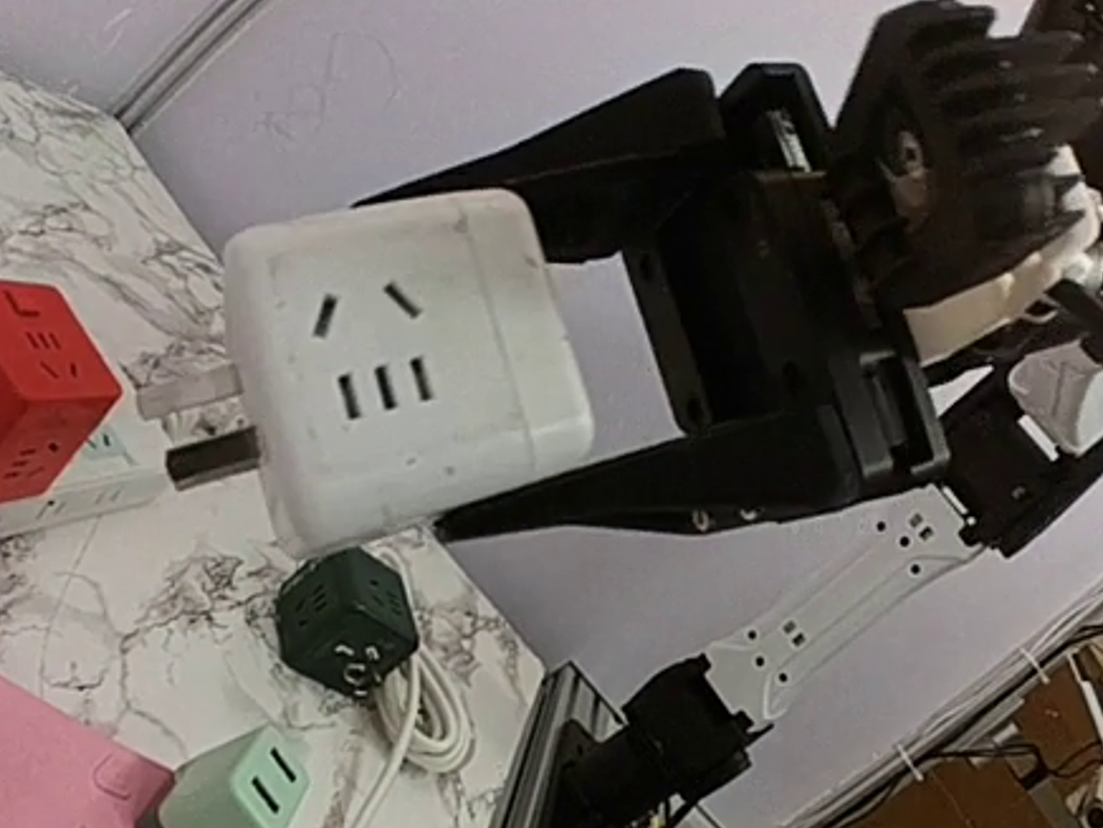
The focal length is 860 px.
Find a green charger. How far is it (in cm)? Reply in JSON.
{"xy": [347, 629], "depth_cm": 42.1}
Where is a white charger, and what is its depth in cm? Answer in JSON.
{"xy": [403, 370], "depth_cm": 13.7}
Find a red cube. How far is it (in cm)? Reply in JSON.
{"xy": [3, 383], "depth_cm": 22.4}
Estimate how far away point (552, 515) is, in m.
0.159
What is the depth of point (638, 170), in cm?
16.2
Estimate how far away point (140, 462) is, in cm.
36.5
